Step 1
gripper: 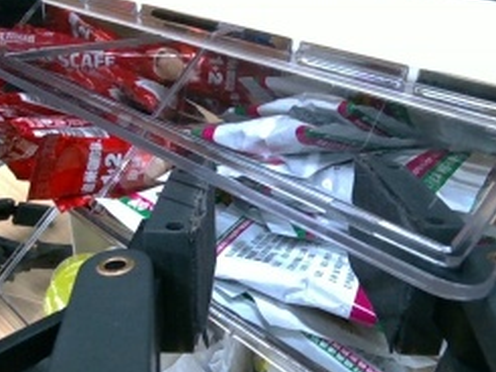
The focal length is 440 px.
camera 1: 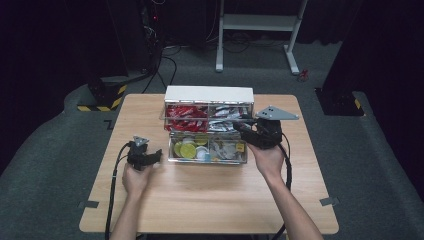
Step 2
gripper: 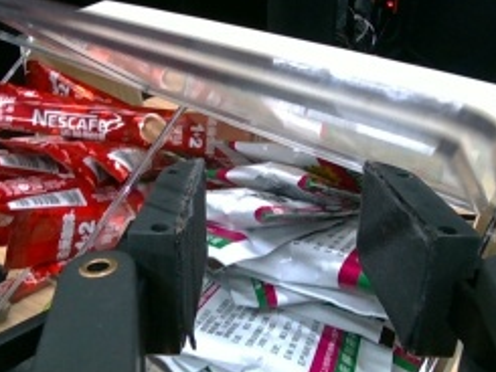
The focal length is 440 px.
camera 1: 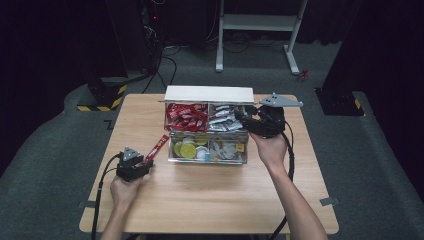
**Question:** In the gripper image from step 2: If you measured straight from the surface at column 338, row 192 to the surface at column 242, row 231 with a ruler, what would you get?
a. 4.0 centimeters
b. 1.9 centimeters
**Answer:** a

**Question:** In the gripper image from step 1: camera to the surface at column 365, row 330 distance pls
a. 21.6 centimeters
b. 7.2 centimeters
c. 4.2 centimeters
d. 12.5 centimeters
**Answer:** d

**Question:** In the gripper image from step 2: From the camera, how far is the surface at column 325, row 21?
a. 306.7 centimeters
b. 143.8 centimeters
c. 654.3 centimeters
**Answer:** b

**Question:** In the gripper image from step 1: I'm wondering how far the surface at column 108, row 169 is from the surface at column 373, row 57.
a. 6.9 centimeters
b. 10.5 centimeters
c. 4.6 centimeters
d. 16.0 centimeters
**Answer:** b

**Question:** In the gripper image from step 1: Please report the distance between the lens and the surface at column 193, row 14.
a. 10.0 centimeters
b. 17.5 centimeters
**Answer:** b

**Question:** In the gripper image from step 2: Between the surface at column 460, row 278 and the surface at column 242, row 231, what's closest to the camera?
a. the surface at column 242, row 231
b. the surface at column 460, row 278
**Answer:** b

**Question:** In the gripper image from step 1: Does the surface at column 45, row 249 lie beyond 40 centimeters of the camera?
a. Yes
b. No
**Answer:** b

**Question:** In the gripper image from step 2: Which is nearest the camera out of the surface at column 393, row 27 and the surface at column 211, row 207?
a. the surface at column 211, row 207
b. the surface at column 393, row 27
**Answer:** a

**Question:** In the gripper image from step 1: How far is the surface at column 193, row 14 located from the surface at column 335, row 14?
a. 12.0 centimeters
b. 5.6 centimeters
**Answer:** b

